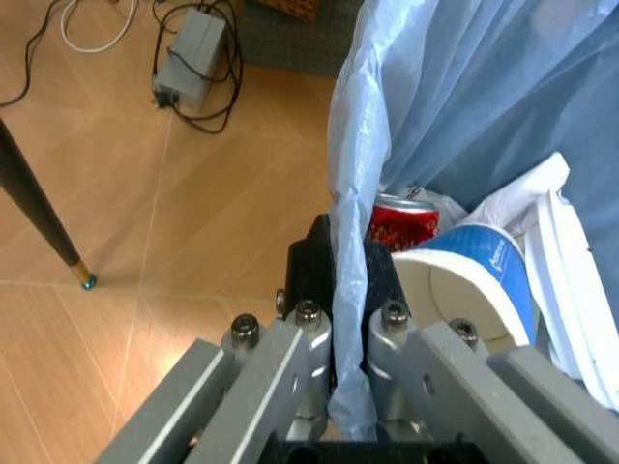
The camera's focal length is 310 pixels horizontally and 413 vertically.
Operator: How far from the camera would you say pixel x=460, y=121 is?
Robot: Estimated at 18.1 cm.
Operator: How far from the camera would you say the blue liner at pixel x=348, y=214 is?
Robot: Estimated at 9.9 cm.
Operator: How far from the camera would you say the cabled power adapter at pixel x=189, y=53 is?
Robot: Estimated at 95.3 cm.
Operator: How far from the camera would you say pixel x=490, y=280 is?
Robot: Estimated at 10.4 cm.
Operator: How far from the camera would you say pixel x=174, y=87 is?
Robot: Estimated at 91.9 cm.
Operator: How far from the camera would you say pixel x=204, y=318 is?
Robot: Estimated at 78.3 cm.
